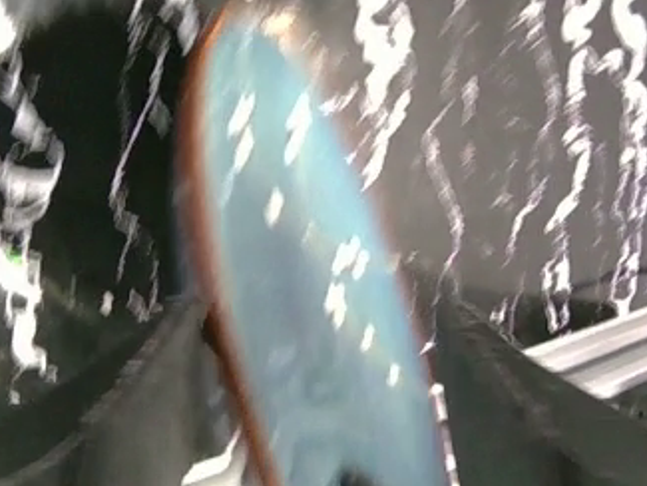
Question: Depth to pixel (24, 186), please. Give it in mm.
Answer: About 266 mm from the camera.

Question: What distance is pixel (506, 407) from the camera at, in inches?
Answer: Somewhere near 3.6 in.

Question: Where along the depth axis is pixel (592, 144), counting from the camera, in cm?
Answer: 42.5 cm, roughly.

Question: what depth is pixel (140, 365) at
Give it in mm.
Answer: Somewhere near 106 mm.

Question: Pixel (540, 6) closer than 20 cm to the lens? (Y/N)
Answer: N

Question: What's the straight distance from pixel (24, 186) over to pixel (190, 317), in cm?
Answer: Close to 15.6 cm.

